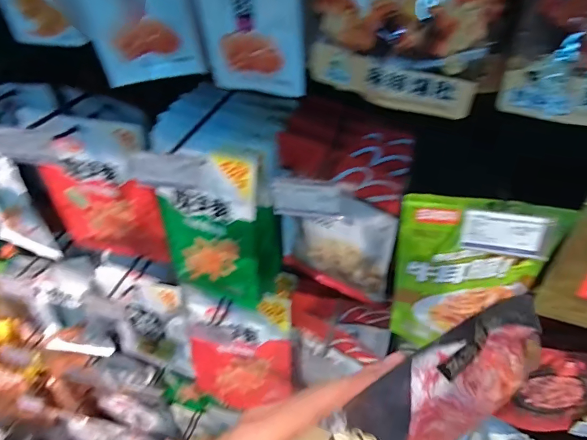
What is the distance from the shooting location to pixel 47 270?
82.4 cm

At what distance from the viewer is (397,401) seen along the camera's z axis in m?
0.210

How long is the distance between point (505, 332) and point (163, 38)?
0.415 m

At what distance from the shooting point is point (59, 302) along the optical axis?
855 millimetres

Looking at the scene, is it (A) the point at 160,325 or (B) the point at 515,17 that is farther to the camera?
(A) the point at 160,325

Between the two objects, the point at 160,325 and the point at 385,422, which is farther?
the point at 160,325

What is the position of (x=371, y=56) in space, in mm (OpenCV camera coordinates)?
(69, -143, 358)

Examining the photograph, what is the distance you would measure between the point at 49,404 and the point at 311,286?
128.0cm

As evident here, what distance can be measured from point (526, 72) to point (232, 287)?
0.463 m

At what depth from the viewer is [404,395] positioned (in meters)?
0.209

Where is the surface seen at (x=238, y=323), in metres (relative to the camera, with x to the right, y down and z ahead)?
(-0.094, 0.182, 0.762)

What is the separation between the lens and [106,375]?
1.092m

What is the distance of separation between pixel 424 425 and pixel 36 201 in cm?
68.5

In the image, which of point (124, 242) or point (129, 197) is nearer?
point (129, 197)

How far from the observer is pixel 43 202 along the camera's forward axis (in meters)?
0.714

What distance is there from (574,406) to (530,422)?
8.3cm

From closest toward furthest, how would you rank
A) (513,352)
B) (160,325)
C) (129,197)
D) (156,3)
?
(513,352) → (156,3) → (129,197) → (160,325)

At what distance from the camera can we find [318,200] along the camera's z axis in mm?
414

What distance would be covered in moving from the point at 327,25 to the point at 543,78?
0.189 m

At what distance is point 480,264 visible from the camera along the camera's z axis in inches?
18.90

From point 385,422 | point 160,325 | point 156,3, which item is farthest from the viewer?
point 160,325

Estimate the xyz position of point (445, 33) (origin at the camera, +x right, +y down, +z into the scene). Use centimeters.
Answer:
(12.1, -14.8, 31.8)

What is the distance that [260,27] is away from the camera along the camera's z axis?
1.262 feet
